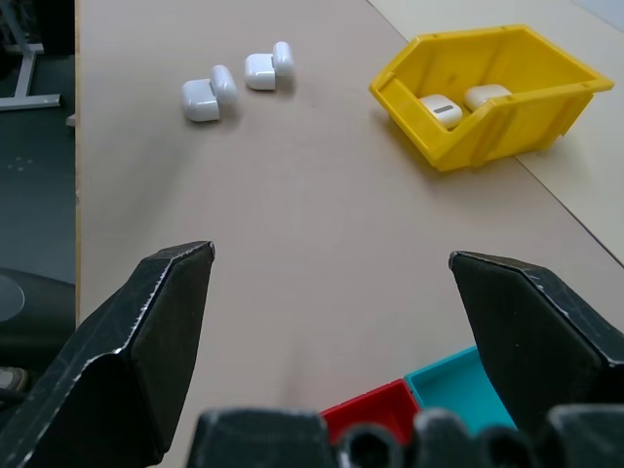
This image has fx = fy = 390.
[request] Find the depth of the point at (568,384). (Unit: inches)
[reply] 2.4 inches, roughly.
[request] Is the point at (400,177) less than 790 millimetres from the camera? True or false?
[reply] true
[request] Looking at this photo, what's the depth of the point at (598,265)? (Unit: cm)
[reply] 28.0 centimetres.
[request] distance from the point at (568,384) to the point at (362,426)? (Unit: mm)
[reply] I get 35 millimetres.
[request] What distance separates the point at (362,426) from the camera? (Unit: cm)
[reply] 5.5 centimetres.
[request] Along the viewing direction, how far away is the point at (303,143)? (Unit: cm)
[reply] 34.8 centimetres, roughly.
